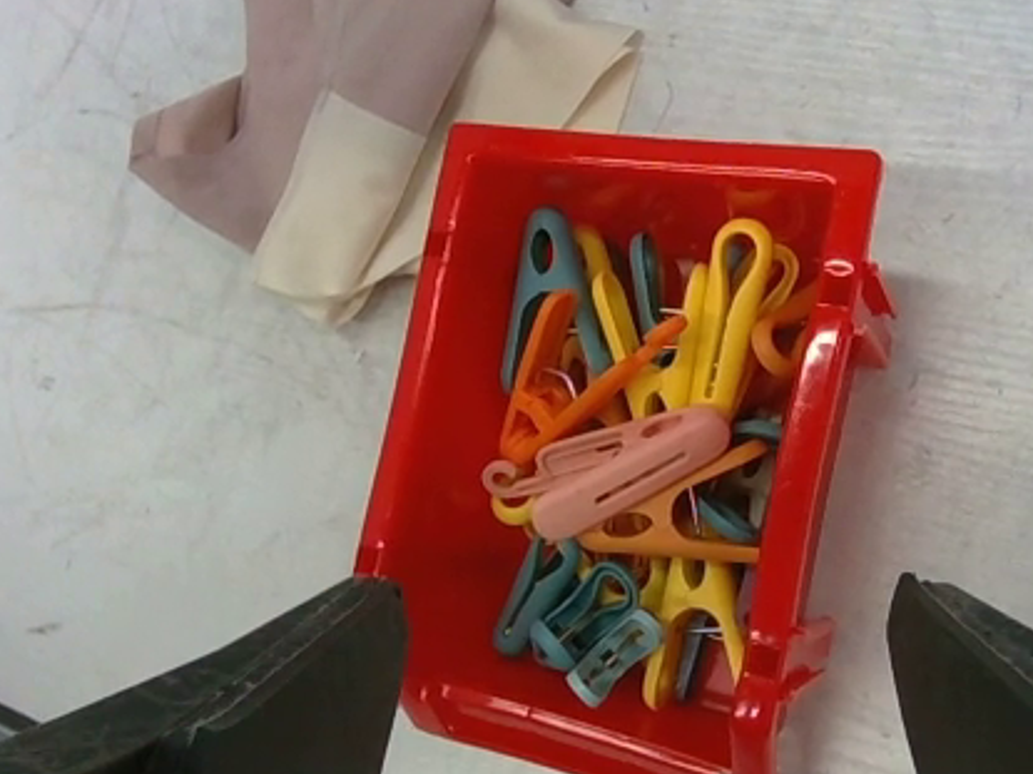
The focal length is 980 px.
### The red bin at pixel x=698, y=755 is where the clip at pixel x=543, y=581 has to end up. Which way does it move, left or right?
Right

### Down or up in the picture: which way must the clip go to end up at the red bin at pixel x=698, y=755?
Down

